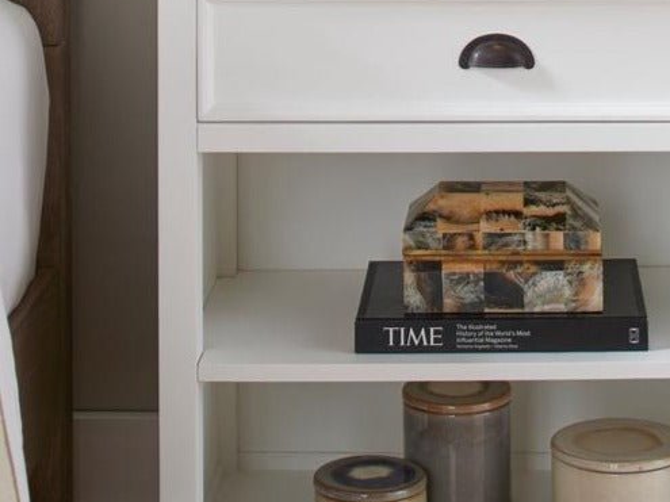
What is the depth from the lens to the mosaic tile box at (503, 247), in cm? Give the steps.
Edge pixels: (401, 247), (602, 247)
True size parallel to the image plane ~ 21.8 cm
Apparent size = 602 - 401 = 201 px
Focal length ~ 3300 px
Distance from the camera = focal length * true size / apparent size = 3300 * 21.8 / 201 = 357.9 cm
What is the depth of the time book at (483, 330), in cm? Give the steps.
Edge pixels: (357, 308), (646, 304)
True size parallel to the image plane ~ 31.1 cm
Apparent size = sqrt((646 - 357)**2 + (308 - 304)**2) = 289 px
Distance from the camera = focal length * true size / apparent size = 3300 * 31.1 / 289 = 355.1 cm
